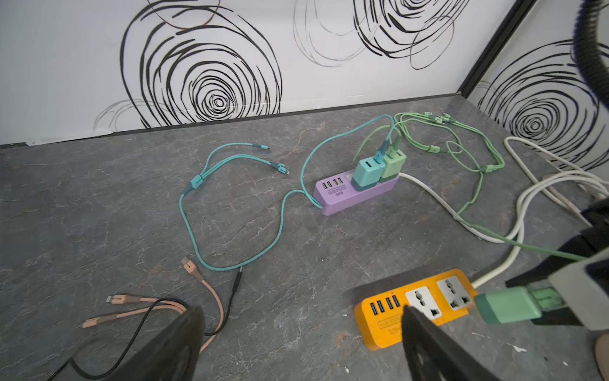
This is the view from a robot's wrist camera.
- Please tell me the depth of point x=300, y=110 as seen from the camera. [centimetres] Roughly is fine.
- 57 centimetres
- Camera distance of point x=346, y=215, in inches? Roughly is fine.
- 14 inches
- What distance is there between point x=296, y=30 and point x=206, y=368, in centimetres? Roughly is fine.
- 54 centimetres
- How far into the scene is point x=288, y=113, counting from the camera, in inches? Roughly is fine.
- 21 inches
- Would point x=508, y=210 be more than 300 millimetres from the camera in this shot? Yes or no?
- yes
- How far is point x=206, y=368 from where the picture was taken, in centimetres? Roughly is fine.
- 23 centimetres
